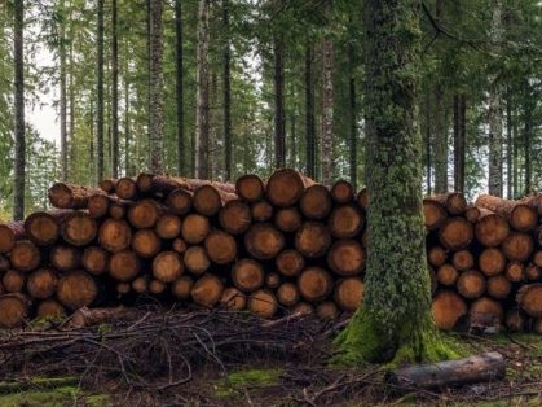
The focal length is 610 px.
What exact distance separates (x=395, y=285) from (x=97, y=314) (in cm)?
346

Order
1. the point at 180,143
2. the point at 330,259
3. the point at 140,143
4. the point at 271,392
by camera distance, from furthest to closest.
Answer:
the point at 140,143, the point at 180,143, the point at 330,259, the point at 271,392

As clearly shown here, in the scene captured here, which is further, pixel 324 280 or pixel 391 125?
pixel 324 280

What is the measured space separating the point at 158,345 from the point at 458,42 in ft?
15.6

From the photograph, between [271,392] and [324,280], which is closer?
[271,392]

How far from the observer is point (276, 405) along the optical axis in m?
4.64

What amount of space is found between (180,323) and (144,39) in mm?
23222

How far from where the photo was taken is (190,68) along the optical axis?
2551cm

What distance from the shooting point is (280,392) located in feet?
16.4

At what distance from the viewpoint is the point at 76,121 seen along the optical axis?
4144 cm

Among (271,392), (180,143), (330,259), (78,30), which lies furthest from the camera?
(78,30)

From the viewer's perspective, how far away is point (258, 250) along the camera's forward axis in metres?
7.41

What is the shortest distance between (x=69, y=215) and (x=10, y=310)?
1.28 meters

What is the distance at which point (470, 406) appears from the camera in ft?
14.8

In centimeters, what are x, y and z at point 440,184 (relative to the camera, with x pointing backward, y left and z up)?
(-2258, -646, 72)

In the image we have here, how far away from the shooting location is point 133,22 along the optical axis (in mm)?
22977

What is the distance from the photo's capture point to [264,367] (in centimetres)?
571

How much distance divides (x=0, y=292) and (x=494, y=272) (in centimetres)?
604

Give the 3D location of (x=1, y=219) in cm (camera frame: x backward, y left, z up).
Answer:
(-2387, 1007, -61)

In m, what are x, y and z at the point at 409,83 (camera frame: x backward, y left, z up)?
(-5.50, -1.28, 1.11)

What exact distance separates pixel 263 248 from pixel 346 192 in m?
1.21

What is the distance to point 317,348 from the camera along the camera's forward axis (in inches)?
230

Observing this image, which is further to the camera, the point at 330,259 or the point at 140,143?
the point at 140,143
